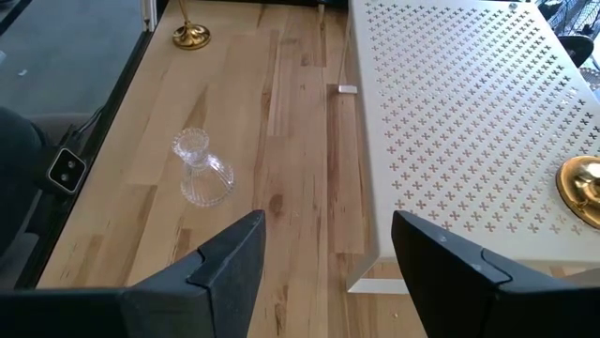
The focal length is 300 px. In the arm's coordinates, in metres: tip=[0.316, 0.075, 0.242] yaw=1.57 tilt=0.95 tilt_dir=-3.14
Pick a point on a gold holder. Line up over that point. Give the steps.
Gold holder: at (577, 176)
Where the gripper would land: (315, 319)
Gap right in the picture ~ 0.204 m
Gap up in the picture ~ 0.081 m
Picture right, in the arm's axes = (cos(yaw), sin(yaw)) = (cos(1.57), sin(1.57)) = (0.001, 1.000)
Picture up, in the arm's axes = (-sin(yaw), cos(yaw)) = (-1.000, 0.001)
Move = gap right * picture right + gap up * picture up = 0.204 * (0.001, 1.000) + 0.081 * (-1.000, 0.001) = (-0.081, 0.204) m
Goal = tip + move = (0.316, 0.075) + (-0.081, 0.204) = (0.235, 0.279) m
Distance to move = sqrt((-0.081)**2 + 0.204**2) = 0.219 m
Lined up to begin with (within 0.02 m)? 0.219 >= 0.02, so no
